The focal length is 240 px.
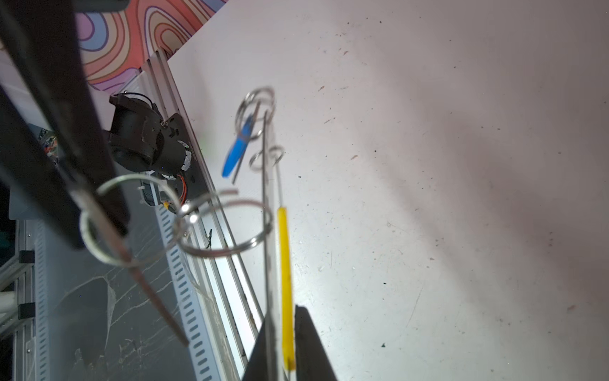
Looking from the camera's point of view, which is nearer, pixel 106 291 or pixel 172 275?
pixel 172 275

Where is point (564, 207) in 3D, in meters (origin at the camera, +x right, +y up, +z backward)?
(0.257, -0.016, -0.262)

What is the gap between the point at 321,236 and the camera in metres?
0.327

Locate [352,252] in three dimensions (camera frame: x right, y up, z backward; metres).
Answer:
(0.059, -0.075, -0.311)

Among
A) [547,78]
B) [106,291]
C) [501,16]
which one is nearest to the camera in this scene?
[547,78]

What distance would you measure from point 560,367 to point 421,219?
15.8cm

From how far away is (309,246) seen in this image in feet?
1.079

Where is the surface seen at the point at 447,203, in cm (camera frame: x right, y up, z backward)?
(16.4, -1.4, -29.2)

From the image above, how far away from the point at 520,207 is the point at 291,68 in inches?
13.96

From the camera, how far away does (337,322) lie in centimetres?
29.9

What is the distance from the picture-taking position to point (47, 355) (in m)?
0.427

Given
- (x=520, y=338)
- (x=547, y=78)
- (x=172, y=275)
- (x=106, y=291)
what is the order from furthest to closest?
(x=106, y=291), (x=172, y=275), (x=547, y=78), (x=520, y=338)

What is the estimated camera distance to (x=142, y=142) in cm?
31.2

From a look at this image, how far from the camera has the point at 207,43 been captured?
48.9 cm

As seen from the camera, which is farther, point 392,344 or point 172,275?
point 172,275

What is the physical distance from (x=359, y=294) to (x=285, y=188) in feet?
0.544

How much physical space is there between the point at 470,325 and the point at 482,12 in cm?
35.9

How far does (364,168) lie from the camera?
330mm

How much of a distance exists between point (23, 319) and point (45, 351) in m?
0.099

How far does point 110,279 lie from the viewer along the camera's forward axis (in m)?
0.422

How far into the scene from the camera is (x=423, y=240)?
291mm

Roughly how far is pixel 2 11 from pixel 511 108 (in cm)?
39.2

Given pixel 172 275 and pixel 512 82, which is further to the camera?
pixel 172 275
